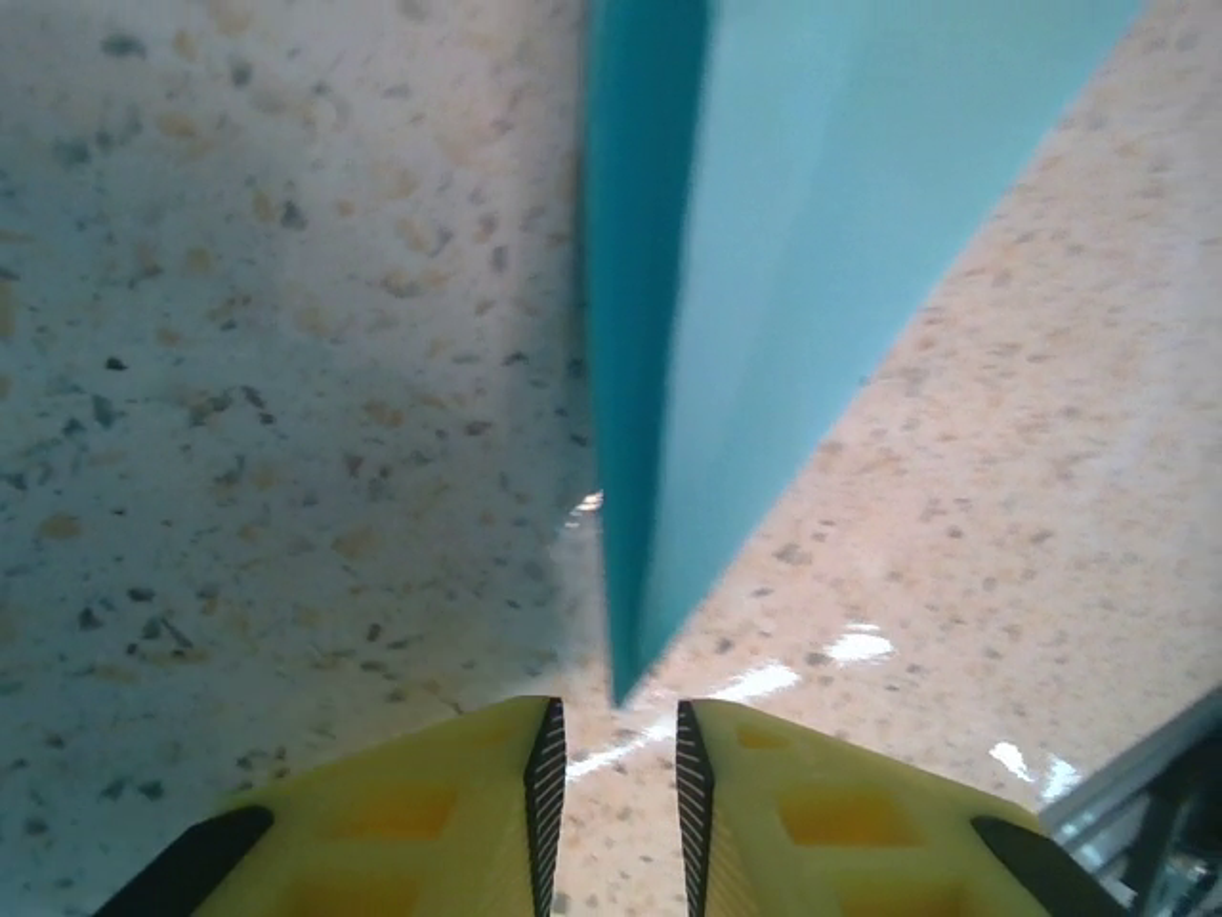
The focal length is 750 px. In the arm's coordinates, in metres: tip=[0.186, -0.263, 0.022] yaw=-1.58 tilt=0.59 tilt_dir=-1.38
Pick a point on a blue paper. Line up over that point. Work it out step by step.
Blue paper: pixel (795, 157)
Going straight down, the gripper lands at: (569, 675)
Gap right in the image: about 0.033 m
Gap up in the image: about 0.066 m
Image right, in the arm's axes = (cos(yaw), sin(yaw)) = (cos(-1.58), sin(-1.58)) = (-0.009, -1.000)
Image up, in the arm's axes = (-sin(yaw), cos(yaw)) = (1.000, -0.009)
Move = gap right * image right + gap up * image up = 0.033 * (-0.009, -1.000) + 0.066 * (1.000, -0.009) = (0.066, -0.034) m
Goal = tip + move = (0.186, -0.263) + (0.066, -0.034) = (0.252, -0.297) m
Length of the move = sqrt(0.066^2 + (-0.034)^2) = 0.074 m
Lined up already (within 0.02 m)? 0.074 >= 0.02, so no
